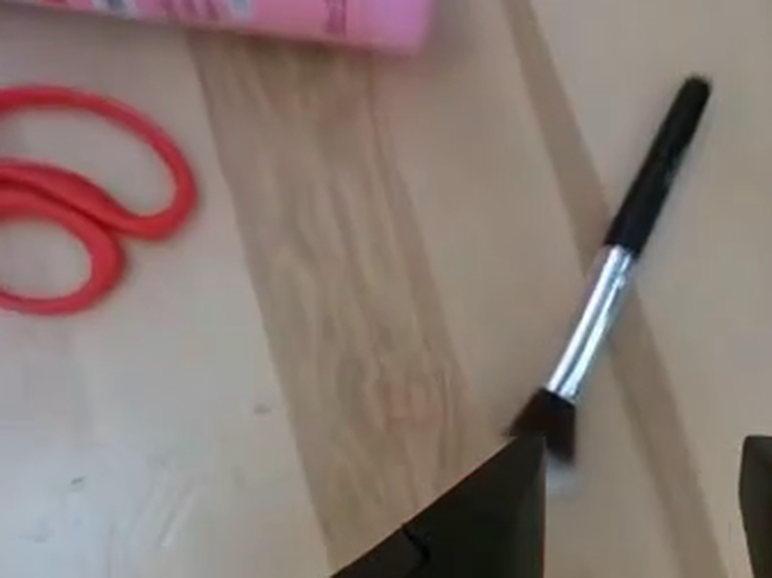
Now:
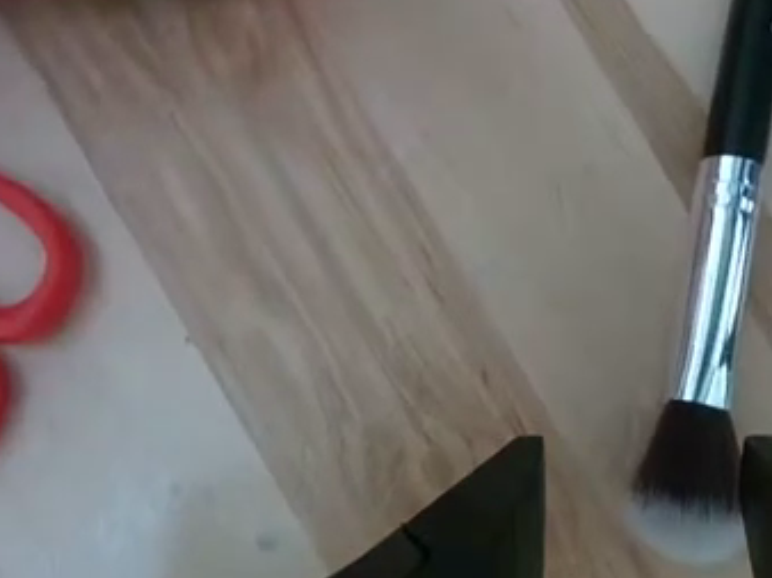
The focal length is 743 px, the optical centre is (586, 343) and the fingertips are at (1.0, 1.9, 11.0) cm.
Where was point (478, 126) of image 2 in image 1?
[467, 189]
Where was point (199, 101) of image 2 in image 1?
[295, 125]
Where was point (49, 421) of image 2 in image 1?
[143, 293]
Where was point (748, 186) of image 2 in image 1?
[625, 269]
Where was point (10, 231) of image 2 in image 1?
[155, 170]
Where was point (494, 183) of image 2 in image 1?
[467, 225]
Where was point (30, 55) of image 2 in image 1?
[199, 71]
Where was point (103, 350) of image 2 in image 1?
[191, 259]
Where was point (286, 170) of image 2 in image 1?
[337, 181]
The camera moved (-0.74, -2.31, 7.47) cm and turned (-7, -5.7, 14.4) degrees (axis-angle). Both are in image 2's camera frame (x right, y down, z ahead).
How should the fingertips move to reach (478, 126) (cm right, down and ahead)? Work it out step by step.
Match in image 1: (467, 189)
Lens distortion: small, but there's too little parallax to triangulate reliably
Depth by eye ≈ 14.1 cm
Right of the camera = (x − centre x) × depth ÷ focal length = (478 − 586) × 14.1 ÷ 743 = -2.0 cm
Down from the camera = (y − centre y) × depth ÷ focal length = (126 − 343) × 14.1 ÷ 743 = -4.1 cm
From the fingertips = (right, down, depth) − fingertips = (-2.0, -4.1, 14.1) − (1.0, 1.9, 11.0) = (-3.0, -6.0, 3.1) cm
Would the fingertips close on that exact spot? no
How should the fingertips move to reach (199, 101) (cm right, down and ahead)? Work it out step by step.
Match in image 1: (295, 125)
Lens distortion: small
Corrected for the turn = (295, 125) rotated by (7, 5.7, -14.4) degrees = (312, 105)
Shift in x = 312 − 199 = 113 px
Pixels from centre = 312 − 586 = -274 px
Depth = (focal length × move right − pixels from centre × move ahead) ÷ shift = (743 × (-0.74) − (-274) × 7.47) ÷ 113 = (-549.82 − (-2046.78)) ÷ 113 = 1496.96 ÷ 113 = 13.2 cm
Right of the camera = (x − centre x) × depth ÷ focal length = (199 − 586) × 13.2 ÷ 743 = -6.9 cm
Down from the camera = (y − centre y) × depth ÷ focal length = (101 − 343) × 13.2 ÷ 743 = -4.3 cm
From the fingertips = (right, down, depth) − fingertips = (-6.9, -4.3, 13.2) − (1.0, 1.9, 11.0) = (-7.9, -6.2, 2.2) cm
Would the fingertips close on that exact spot? no
